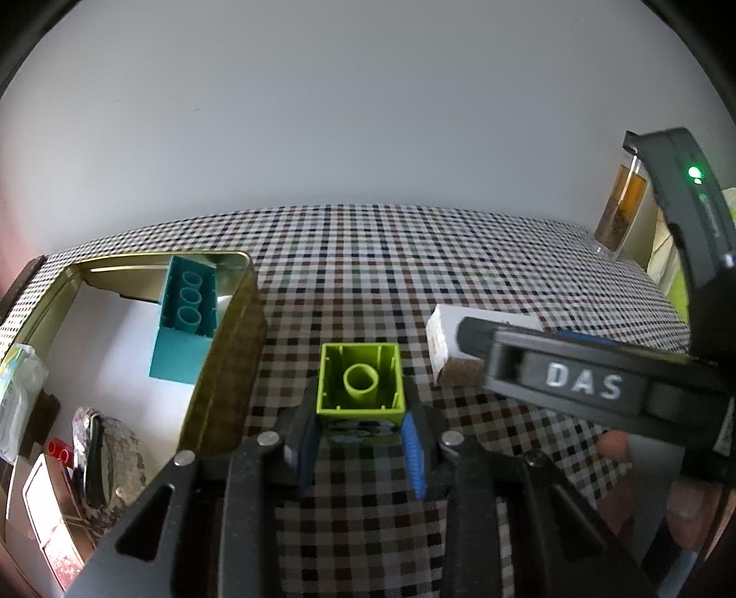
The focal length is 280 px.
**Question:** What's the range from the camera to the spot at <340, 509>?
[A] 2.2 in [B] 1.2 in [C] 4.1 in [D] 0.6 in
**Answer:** C

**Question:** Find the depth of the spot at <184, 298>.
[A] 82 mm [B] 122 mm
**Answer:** B

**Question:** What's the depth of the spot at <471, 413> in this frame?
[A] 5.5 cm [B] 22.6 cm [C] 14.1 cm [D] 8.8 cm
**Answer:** C

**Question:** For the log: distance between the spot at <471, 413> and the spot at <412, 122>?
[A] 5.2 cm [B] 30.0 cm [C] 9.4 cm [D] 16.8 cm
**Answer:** B

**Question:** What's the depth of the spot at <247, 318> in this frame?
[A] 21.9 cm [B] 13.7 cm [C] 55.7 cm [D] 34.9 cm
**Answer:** B

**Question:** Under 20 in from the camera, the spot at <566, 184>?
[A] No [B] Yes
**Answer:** B

